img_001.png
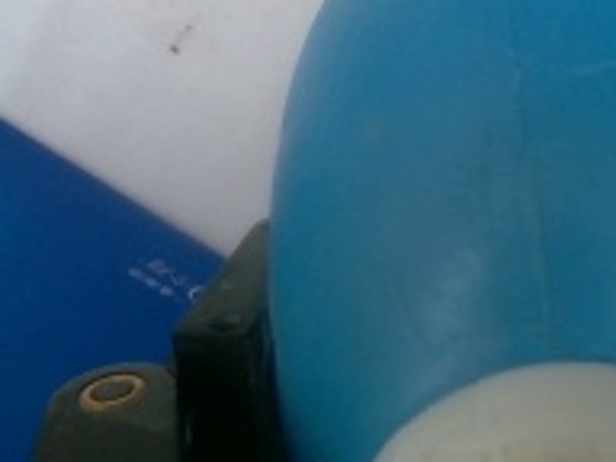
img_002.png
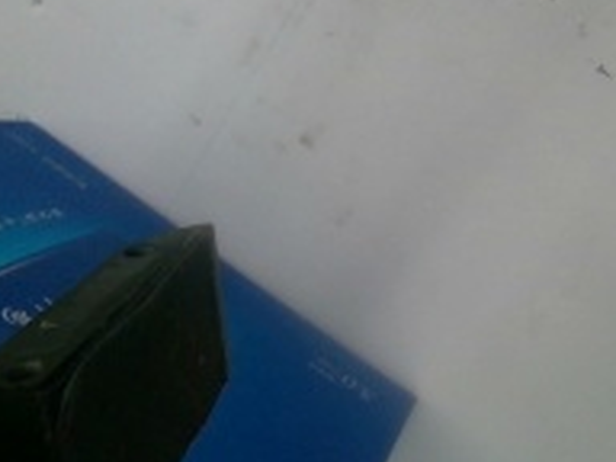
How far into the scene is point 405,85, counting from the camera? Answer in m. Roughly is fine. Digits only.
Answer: 0.26
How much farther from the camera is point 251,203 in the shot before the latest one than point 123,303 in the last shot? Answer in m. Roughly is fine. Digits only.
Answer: 0.15
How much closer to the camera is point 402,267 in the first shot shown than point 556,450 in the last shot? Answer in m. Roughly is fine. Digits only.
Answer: 0.19
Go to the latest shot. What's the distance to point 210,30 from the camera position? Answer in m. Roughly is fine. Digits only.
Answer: 0.28
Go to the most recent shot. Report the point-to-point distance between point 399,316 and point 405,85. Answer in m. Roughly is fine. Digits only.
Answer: 0.09
